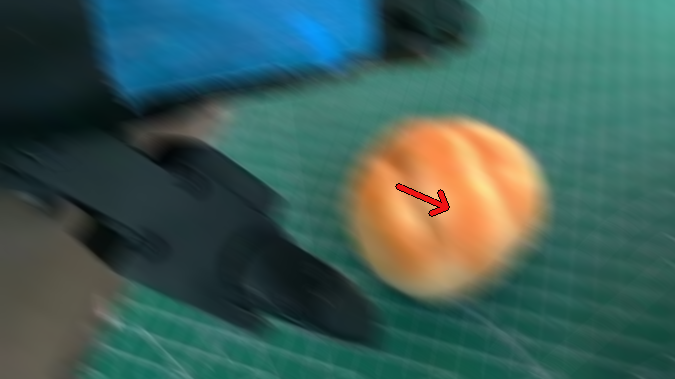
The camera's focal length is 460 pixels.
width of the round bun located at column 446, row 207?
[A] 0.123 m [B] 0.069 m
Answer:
[B]
